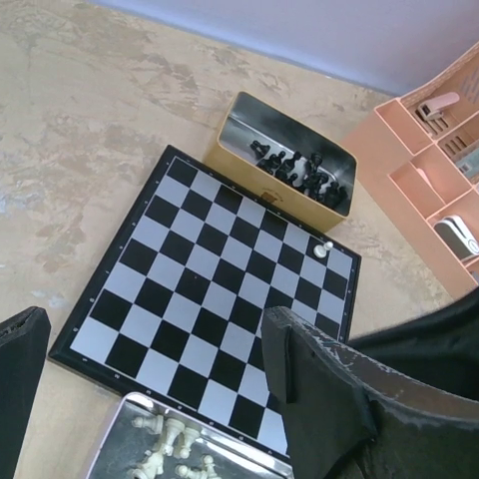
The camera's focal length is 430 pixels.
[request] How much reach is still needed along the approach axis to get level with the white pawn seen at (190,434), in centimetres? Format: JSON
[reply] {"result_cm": 4.9}
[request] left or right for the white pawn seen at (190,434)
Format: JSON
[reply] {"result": "right"}
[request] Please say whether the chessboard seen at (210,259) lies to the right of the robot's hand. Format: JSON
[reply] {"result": true}
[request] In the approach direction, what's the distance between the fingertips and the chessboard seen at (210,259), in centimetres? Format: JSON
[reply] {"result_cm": 21.7}
